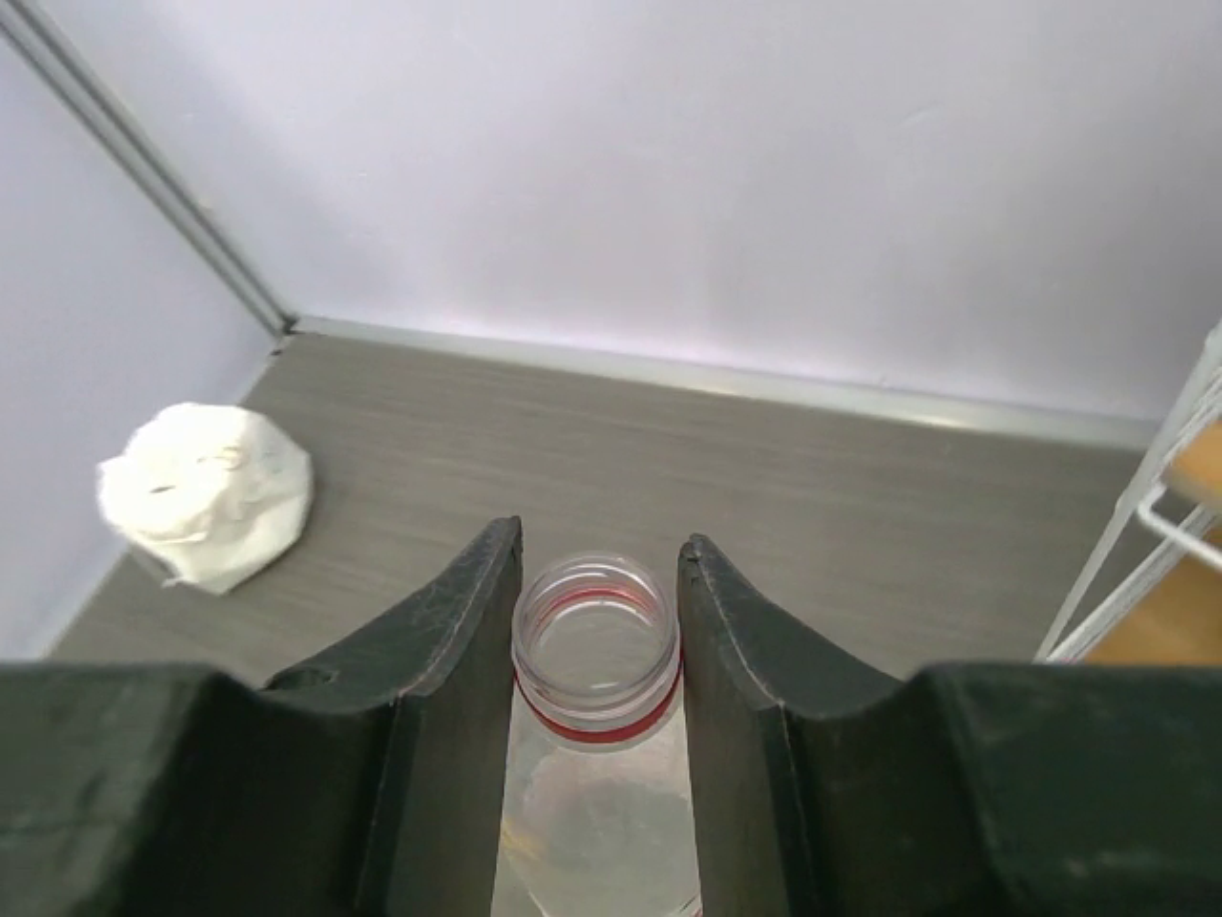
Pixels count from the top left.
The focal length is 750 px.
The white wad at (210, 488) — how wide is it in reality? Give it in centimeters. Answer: around 13.4 cm
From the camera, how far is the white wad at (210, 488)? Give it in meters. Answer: around 0.562 m
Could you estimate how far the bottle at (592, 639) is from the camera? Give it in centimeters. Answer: around 13.7 cm
